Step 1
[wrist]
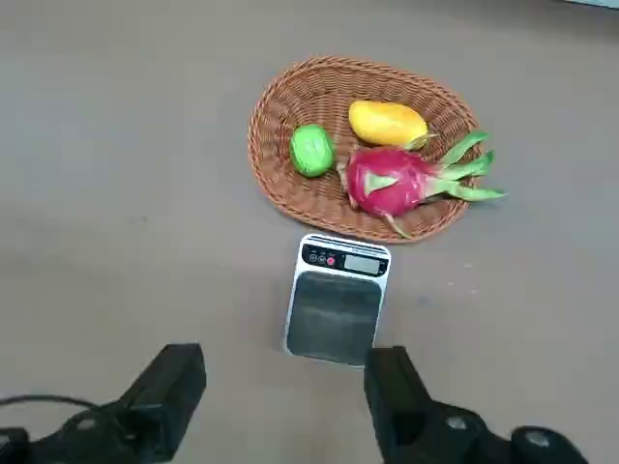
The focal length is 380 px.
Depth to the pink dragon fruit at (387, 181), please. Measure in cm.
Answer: 47.5 cm.
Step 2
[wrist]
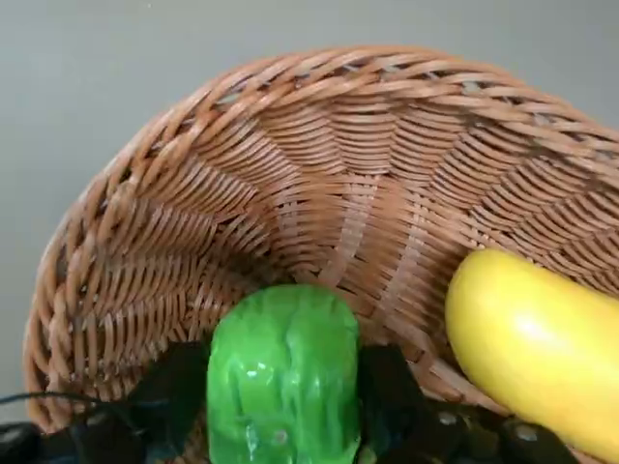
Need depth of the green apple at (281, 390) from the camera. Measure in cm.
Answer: 11.0 cm.
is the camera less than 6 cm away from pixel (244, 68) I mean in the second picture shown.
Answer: No.
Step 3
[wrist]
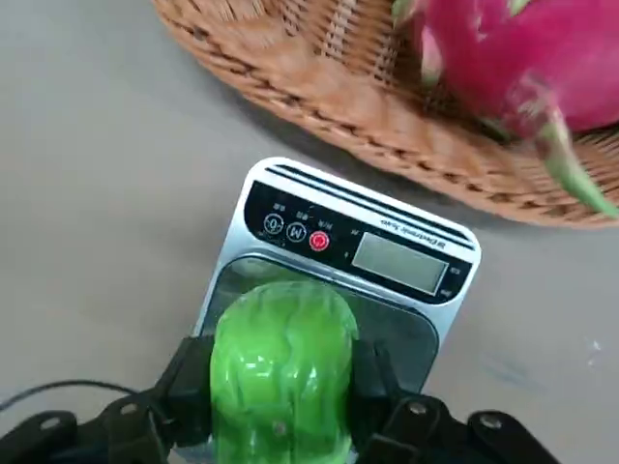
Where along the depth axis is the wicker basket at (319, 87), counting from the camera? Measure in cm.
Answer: 17.8 cm.
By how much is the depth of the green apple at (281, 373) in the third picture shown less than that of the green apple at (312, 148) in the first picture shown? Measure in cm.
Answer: 41.5 cm.
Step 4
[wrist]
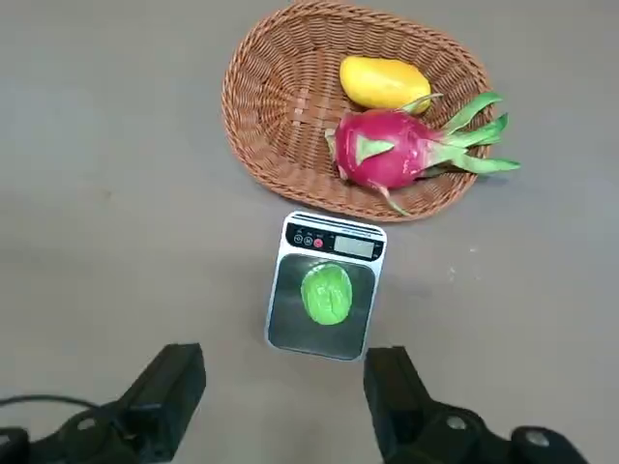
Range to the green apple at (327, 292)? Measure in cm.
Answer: 45.5 cm.
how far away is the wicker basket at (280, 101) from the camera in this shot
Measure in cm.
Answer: 52.1 cm.
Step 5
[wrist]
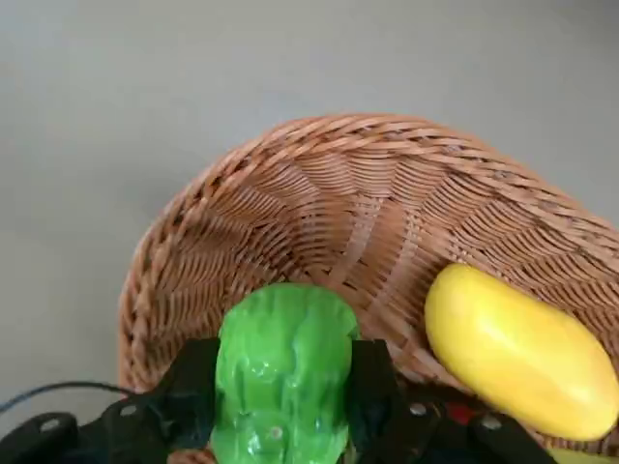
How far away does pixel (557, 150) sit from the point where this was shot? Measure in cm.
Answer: 23.7 cm.
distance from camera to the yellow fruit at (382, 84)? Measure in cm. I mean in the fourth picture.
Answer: 45.7 cm.
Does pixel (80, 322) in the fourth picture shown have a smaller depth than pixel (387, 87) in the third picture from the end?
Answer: No.
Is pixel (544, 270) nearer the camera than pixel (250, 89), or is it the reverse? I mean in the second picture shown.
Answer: Pixel (250, 89).
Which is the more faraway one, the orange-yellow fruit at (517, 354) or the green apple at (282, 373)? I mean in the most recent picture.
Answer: The orange-yellow fruit.
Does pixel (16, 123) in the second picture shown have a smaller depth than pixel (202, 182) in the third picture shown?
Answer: Yes.
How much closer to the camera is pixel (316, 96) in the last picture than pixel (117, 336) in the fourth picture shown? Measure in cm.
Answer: 34.2 cm.
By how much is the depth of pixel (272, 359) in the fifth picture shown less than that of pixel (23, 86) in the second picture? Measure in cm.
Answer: 7.2 cm.
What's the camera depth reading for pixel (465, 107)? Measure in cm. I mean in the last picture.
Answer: 23.4 cm.
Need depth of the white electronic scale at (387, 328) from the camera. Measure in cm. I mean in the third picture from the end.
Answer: 22.4 cm.
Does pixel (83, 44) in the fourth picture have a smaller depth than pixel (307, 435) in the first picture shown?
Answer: Yes.
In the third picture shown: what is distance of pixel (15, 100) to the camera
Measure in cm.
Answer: 23.1 cm.
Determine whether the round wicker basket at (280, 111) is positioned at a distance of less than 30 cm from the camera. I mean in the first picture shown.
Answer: No.
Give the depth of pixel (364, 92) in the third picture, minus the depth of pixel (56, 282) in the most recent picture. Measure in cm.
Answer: -4.9 cm.
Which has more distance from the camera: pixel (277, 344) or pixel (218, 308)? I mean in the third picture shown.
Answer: Pixel (218, 308).
